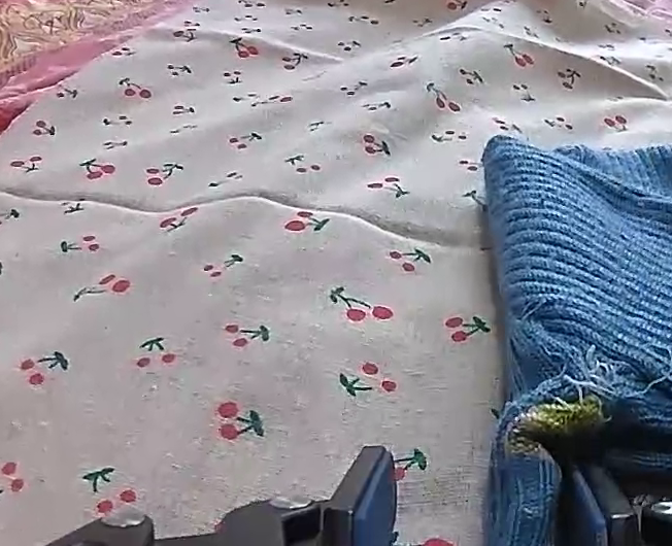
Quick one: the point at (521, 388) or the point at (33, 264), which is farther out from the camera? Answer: the point at (33, 264)
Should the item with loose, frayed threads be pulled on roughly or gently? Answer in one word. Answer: Gently
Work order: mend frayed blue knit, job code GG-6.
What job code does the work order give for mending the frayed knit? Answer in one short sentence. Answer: The job code is GG-6.
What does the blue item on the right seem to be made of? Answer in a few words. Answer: Ribbed knitted yarn
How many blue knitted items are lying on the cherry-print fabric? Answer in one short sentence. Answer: There is one blue knitted item.
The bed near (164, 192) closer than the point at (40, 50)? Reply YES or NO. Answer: YES
